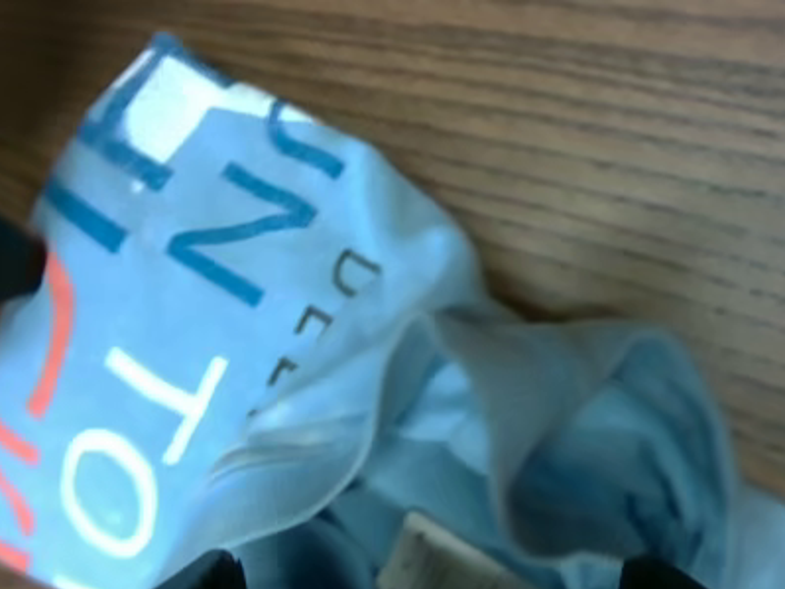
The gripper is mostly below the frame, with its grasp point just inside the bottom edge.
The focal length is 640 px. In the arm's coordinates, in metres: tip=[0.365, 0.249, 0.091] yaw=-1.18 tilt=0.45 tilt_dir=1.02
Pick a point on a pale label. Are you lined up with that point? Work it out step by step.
Pale label: pixel (465, 580)
Going straight down, the gripper lands at: (491, 490)
Offset right in the image ≈ -0.004 m
Offset up in the image ≈ -0.019 m
Image right, in the arm's axes = (cos(yaw), sin(yaw)) = (cos(-1.18), sin(-1.18)) = (0.381, -0.925)
Image up, in the arm's axes = (-sin(yaw), cos(yaw)) = (0.925, 0.381)
Move = offset right × image right + offset up × image up = -0.004 × (0.381, -0.925) + (-0.019) × (0.925, 0.381) = (-0.019, -0.004) m
Goal = tip + move = (0.365, 0.249) + (-0.019, -0.004) = (0.346, 0.245) m
Length of the move = √((-0.019)² + (-0.004)²) = 0.019 m
Lined up (within 0.02 m)? 0.019 < 0.02, so yes
